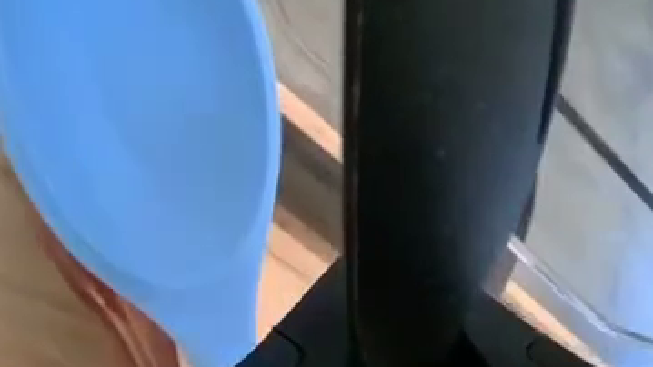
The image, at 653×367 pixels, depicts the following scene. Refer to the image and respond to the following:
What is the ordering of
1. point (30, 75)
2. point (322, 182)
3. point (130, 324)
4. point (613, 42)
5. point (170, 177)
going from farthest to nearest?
1. point (613, 42)
2. point (322, 182)
3. point (130, 324)
4. point (170, 177)
5. point (30, 75)

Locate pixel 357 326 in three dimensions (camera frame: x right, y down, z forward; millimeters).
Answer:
(3, 16, 66)

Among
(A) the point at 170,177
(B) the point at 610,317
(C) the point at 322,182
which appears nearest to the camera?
(A) the point at 170,177

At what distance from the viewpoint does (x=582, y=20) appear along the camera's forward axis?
2175 mm

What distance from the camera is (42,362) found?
0.167m

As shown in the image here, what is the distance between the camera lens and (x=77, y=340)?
0.174 meters

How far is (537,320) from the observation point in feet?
0.868

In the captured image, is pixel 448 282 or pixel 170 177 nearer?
pixel 448 282

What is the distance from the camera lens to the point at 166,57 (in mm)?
113

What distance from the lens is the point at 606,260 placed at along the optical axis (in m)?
1.866

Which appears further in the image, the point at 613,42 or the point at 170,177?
the point at 613,42

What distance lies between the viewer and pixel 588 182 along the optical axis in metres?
1.929

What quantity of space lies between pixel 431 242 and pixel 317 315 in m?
0.025

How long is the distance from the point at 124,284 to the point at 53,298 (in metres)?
0.081

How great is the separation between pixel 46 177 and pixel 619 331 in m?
2.008

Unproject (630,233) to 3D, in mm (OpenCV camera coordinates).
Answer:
(1035, 170, 1997)

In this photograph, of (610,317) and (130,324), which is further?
(610,317)

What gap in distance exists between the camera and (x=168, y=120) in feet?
0.376

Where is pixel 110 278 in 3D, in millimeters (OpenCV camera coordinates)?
(-39, 17, 106)

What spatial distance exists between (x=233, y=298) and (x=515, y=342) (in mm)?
66

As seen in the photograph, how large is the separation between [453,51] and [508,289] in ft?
0.704

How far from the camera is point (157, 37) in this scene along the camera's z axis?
0.366 feet
